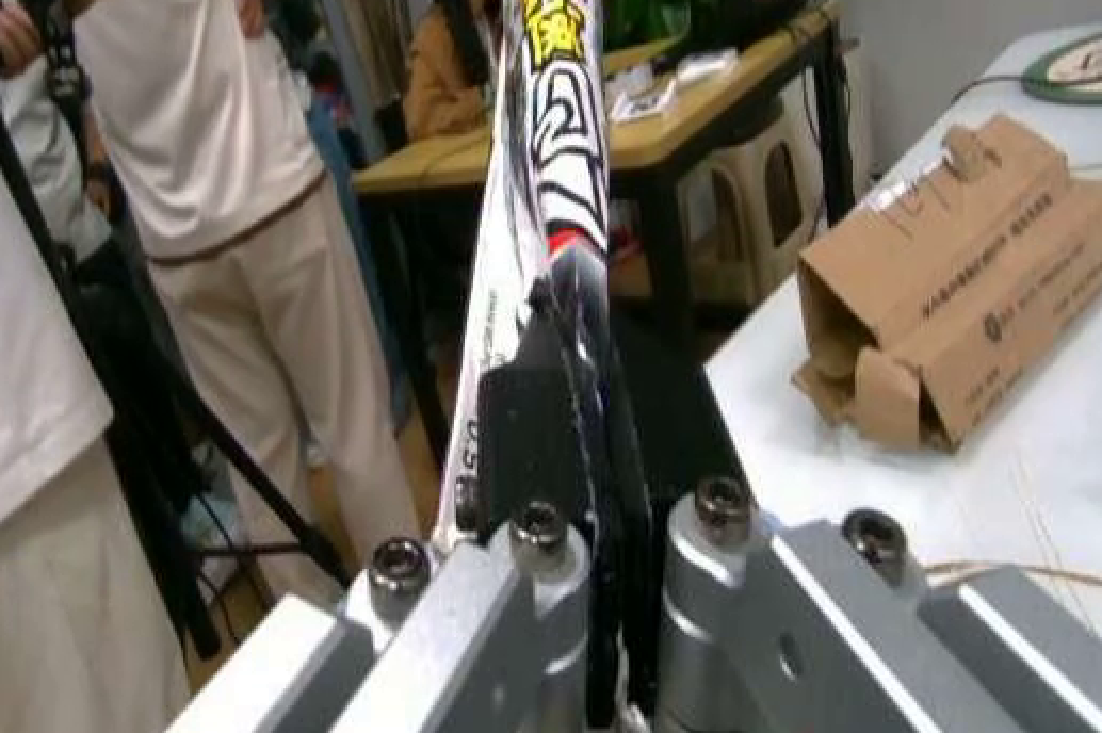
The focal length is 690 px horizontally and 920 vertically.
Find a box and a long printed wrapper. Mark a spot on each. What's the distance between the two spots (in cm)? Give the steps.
Box: at (945, 286), depth ≈ 38.2 cm
Long printed wrapper: at (542, 222), depth ≈ 13.2 cm
Difference in the image plane ≈ 23.9 cm
Depth difference = 38.2 - 13.2 = 25.0 cm
Straight-line distance = √(difference in the image plane² + depth difference²) = √(23.9² + 25.0²) = 34.6 cm
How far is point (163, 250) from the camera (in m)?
1.26
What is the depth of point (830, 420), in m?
0.39
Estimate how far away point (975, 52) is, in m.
2.24
